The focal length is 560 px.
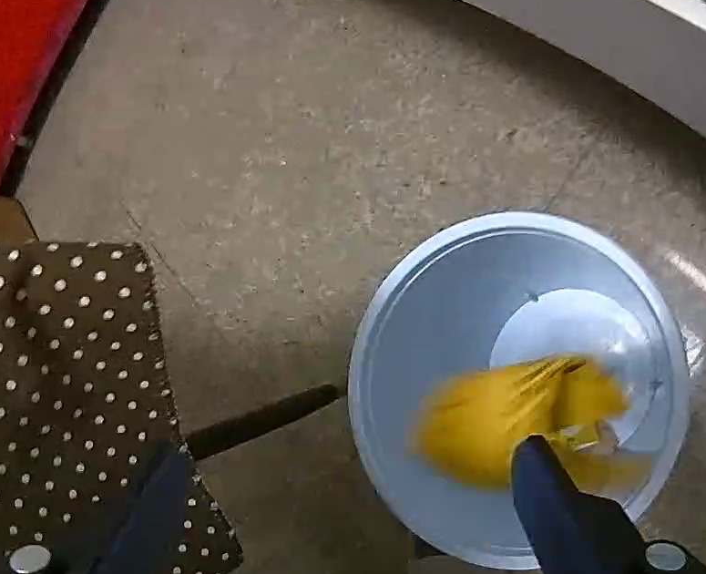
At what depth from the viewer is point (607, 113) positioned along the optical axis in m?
0.589

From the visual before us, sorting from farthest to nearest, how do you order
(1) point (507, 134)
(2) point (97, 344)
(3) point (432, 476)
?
(1) point (507, 134) > (3) point (432, 476) > (2) point (97, 344)

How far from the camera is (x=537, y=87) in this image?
2.090 feet

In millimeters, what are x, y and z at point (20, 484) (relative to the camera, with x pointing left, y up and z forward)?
(136, -80, 191)

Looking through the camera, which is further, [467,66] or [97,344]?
[467,66]

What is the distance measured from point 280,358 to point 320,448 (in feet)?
0.477

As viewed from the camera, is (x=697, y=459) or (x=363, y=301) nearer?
(x=697, y=459)

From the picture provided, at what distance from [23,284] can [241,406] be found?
26.44 inches

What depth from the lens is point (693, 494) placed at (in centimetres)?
50.0

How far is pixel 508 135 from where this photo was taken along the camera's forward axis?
2.148ft

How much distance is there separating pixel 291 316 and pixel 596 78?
522mm

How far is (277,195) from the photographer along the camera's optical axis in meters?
0.841

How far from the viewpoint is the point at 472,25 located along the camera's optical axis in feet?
2.258

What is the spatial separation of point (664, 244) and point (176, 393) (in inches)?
30.70

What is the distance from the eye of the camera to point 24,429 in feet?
0.639

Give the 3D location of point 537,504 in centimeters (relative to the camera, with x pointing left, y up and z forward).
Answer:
(-3.5, -4.1, 9.7)

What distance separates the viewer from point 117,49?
3.756ft

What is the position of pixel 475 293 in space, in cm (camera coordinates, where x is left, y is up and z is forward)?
(-11.7, -0.6, 52.5)

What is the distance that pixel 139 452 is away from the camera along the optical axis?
0.239 meters

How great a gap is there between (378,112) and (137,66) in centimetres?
65.0

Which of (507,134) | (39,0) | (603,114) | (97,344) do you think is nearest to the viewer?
(97,344)

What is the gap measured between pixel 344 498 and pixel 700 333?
0.495 m

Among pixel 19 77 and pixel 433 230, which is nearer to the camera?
pixel 433 230
